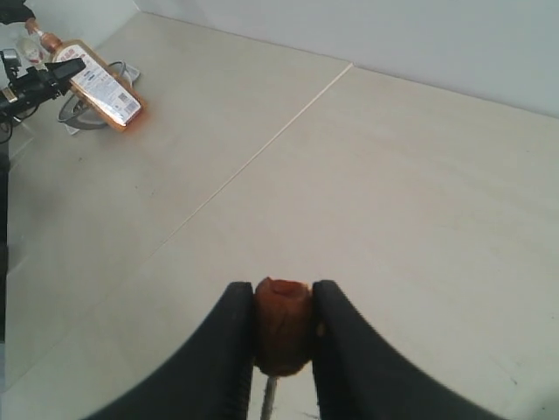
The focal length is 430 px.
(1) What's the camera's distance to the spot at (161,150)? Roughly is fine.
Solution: Close to 84 centimetres.
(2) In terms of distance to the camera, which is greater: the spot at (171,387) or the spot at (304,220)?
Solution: The spot at (304,220) is the more distant one.
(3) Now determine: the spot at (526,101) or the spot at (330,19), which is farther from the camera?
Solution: The spot at (330,19), it's more distant.
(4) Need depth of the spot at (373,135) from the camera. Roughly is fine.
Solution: 55 centimetres.
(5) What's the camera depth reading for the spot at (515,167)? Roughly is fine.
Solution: It's about 41 centimetres away.
